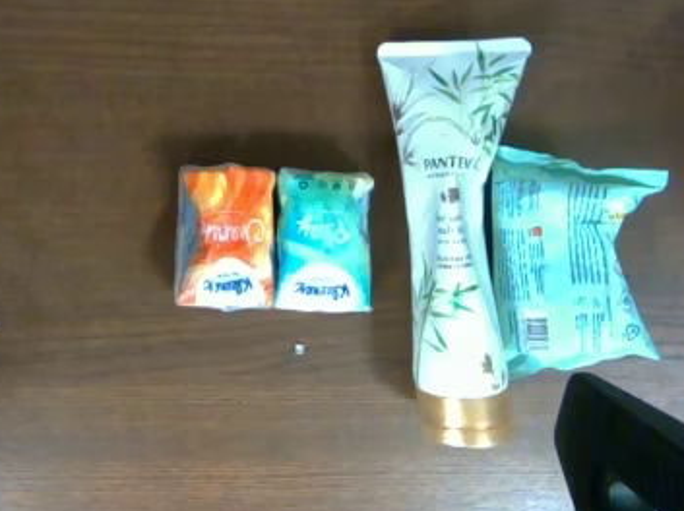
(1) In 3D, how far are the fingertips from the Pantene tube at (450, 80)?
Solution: 0.264 m.
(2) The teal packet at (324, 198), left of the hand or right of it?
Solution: Right.
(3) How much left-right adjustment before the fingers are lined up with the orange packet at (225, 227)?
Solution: 0.014 m to the left.
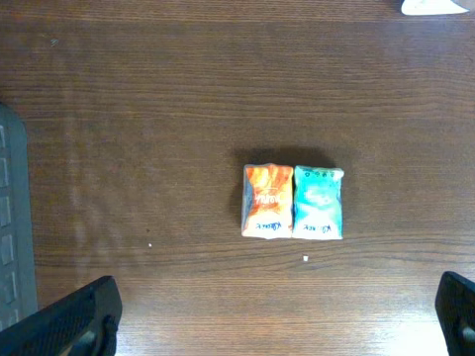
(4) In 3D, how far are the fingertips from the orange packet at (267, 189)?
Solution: 0.233 m.
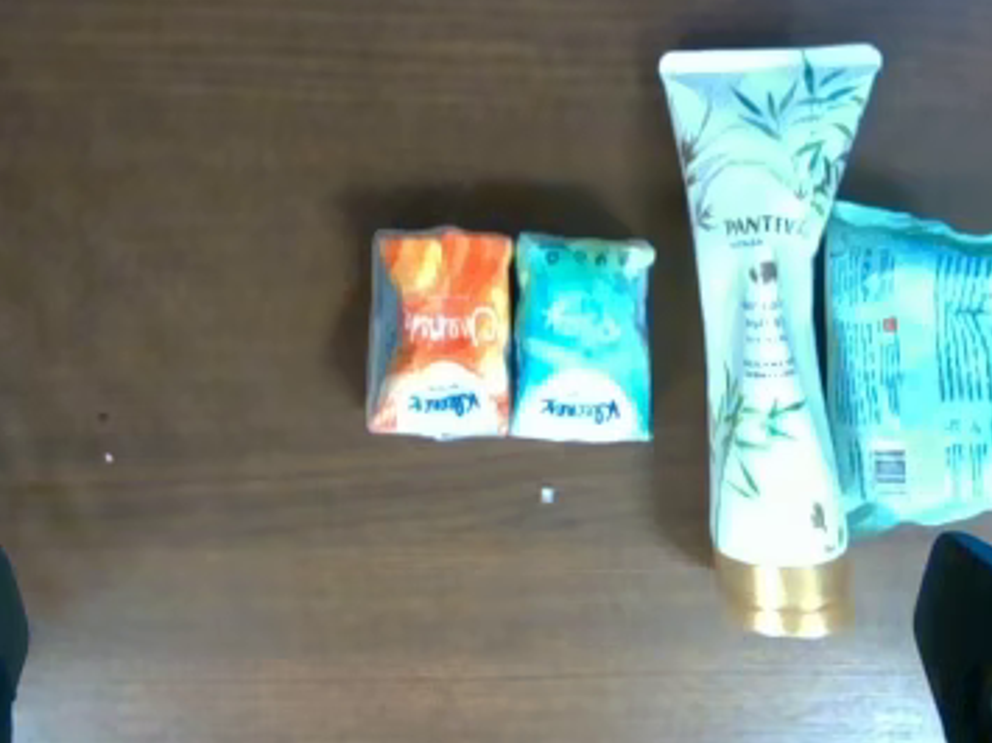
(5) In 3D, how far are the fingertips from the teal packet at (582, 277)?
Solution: 0.235 m.
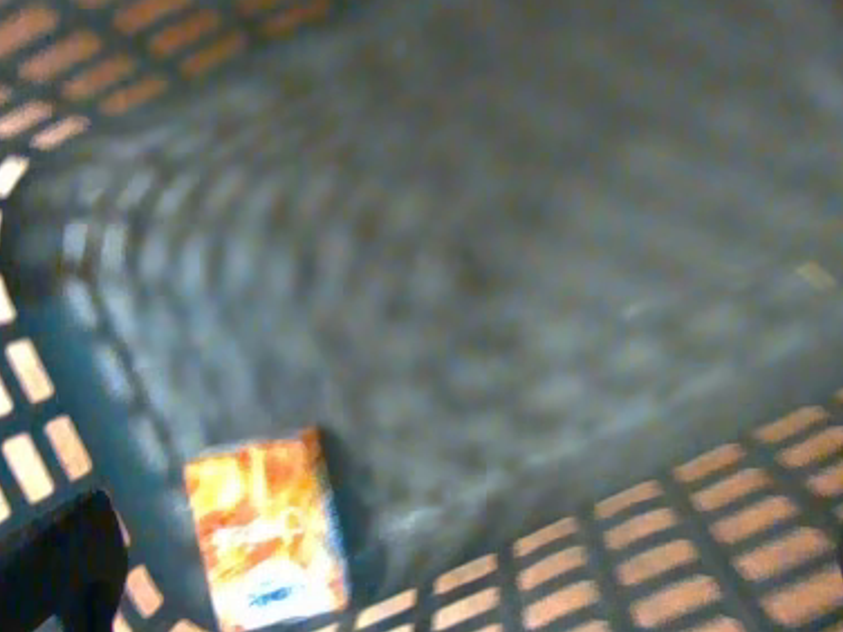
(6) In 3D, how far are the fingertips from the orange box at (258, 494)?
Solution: 0.226 m.
